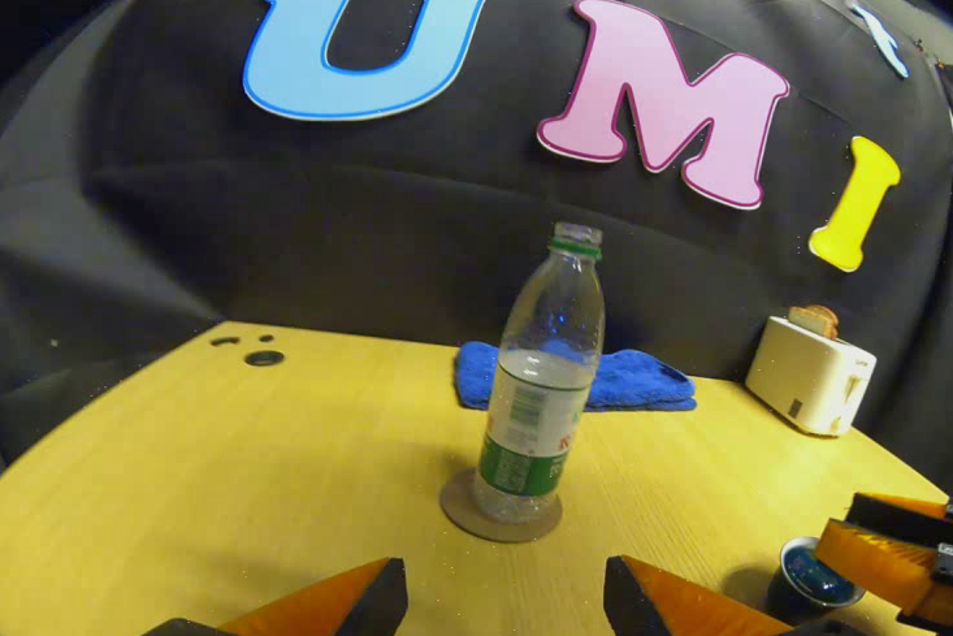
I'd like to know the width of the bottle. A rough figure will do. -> Best guess: 2 in.
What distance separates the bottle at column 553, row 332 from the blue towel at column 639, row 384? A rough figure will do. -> Straight line: 15 in.
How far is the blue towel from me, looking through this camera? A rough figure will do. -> About 23 in from the camera.
